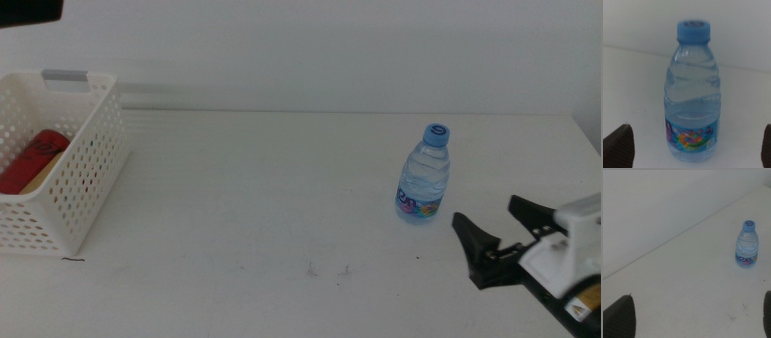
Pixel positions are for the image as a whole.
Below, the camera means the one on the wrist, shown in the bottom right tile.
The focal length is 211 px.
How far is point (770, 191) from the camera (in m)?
0.879
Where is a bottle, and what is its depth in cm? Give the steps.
Location: (747, 244)
Endpoints: (736, 243), (758, 243)
Span in the image = 758 - 736 = 22 px
Actual span ≈ 6.0 cm
Depth = focal length × actual span / span in the image = 211 × 6.0 / 22 = 57.5 cm
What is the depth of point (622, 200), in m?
0.578
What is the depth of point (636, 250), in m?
0.717
